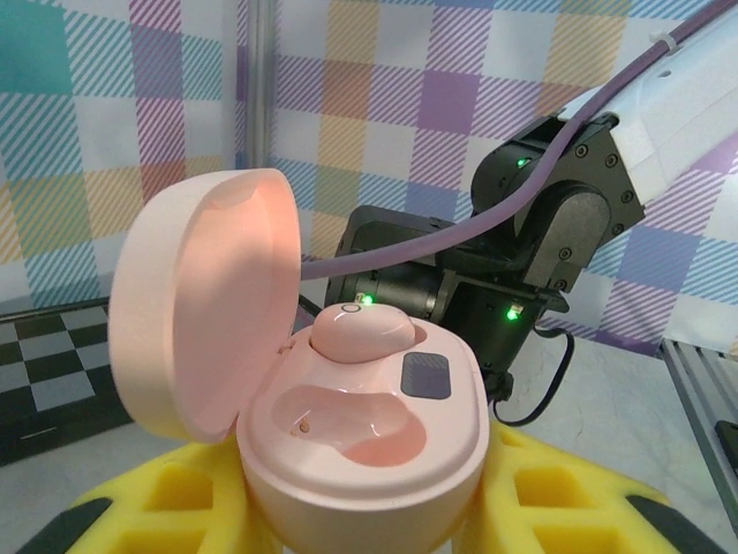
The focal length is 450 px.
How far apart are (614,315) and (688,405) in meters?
0.201

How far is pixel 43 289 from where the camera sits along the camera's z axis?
53.9 cm

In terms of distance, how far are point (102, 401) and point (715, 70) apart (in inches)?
18.16

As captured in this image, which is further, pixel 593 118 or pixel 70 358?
pixel 70 358

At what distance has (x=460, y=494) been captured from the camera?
0.061m

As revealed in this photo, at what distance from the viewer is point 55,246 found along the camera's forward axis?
54.2 cm

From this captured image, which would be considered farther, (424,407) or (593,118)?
(593,118)

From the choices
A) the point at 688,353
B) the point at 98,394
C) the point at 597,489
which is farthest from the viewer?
the point at 688,353

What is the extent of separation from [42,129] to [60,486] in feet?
1.252

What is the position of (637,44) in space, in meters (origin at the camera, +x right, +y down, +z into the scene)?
(0.367, -0.313, 0.599)

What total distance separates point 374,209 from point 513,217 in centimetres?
7.7

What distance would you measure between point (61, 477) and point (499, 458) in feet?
1.277

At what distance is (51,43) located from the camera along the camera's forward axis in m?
0.485

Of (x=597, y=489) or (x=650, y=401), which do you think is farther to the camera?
(x=650, y=401)

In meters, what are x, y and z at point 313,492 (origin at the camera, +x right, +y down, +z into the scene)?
(-0.006, 0.027, 0.057)

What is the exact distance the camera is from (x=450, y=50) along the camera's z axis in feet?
2.256

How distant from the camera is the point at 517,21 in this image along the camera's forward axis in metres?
0.642

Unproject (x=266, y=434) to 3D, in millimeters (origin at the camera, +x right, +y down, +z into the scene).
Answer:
(-14, 22, 65)

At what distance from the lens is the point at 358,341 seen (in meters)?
0.084

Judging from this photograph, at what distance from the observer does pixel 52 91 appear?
0.498 m

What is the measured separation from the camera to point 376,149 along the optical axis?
78.1 cm

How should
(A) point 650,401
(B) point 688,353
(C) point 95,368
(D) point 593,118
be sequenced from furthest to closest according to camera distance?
(B) point 688,353 → (A) point 650,401 → (C) point 95,368 → (D) point 593,118

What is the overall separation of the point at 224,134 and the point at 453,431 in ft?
2.645
